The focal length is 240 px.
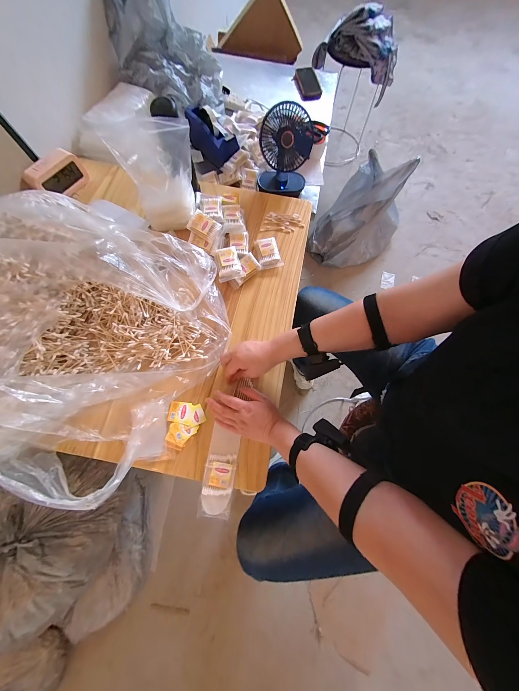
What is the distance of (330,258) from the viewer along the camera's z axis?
3.887 feet

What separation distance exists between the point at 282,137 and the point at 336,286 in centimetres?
67.2

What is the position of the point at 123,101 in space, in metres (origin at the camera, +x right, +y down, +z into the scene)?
(-0.441, -0.797, 0.764)

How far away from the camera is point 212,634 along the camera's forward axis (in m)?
0.82

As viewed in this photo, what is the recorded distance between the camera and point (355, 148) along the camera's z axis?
150.0 centimetres

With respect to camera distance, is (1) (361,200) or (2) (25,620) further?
(1) (361,200)

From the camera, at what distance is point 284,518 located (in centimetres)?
46.5

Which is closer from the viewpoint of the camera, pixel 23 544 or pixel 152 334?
pixel 152 334

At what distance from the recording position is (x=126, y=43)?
789mm

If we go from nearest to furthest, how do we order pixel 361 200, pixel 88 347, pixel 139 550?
1. pixel 88 347
2. pixel 139 550
3. pixel 361 200

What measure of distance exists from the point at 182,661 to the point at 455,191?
242.2 centimetres

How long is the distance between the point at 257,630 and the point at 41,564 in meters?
0.72

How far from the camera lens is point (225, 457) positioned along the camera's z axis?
0.49m

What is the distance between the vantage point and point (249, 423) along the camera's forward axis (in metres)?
0.47

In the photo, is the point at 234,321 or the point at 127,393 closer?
the point at 127,393

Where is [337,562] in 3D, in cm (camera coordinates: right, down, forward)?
(14.3, 39.6, 43.8)

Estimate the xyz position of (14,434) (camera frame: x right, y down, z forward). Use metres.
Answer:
(-0.401, 0.145, 0.406)

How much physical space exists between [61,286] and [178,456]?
42.9 centimetres

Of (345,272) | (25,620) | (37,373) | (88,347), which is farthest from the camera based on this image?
(345,272)

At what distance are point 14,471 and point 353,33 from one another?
6.201 ft

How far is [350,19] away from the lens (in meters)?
1.00

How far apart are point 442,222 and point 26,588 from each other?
6.888ft

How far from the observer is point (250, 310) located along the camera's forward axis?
589mm
